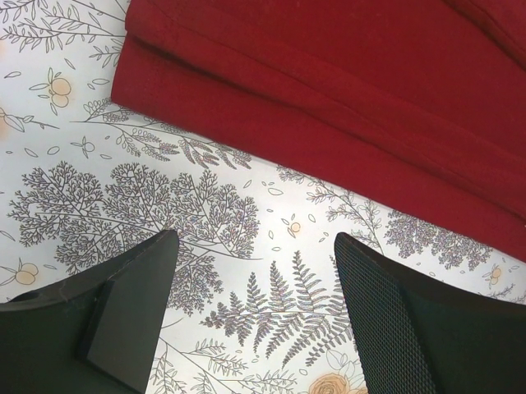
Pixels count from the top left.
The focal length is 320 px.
Operator: If the hand keeps moving straight where it points, how far until the fingertips are level with the red cloth at (388, 98)? Use centimeters.
Robot: Around 12.0 cm.
Operator: Before grasping the red cloth at (388, 98), should you move the gripper right?
Robot: Yes.
